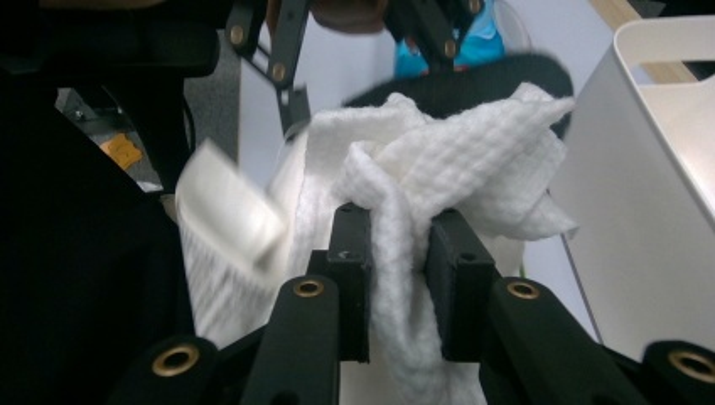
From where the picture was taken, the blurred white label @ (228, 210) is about 14 centimetres away.
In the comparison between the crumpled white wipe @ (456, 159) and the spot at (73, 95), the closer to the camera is the crumpled white wipe @ (456, 159).
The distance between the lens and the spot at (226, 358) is 6 centimetres.
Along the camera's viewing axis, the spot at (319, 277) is 7 centimetres out.
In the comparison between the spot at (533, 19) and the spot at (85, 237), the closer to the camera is the spot at (85, 237).
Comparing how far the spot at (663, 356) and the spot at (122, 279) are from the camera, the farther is the spot at (122, 279).
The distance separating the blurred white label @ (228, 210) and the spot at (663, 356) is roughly 13 centimetres.
